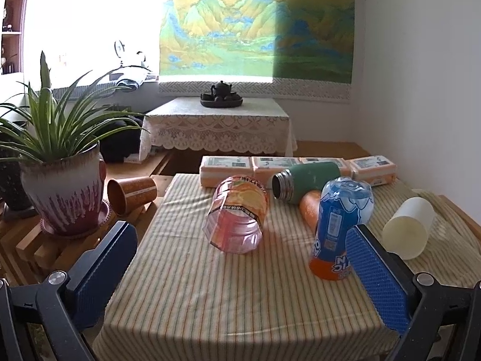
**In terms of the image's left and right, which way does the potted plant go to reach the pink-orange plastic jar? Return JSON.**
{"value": "right"}

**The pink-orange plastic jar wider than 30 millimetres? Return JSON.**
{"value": true}

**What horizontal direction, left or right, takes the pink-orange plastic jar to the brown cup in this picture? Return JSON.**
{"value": "left"}

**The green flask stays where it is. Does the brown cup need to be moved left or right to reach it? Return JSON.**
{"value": "right"}

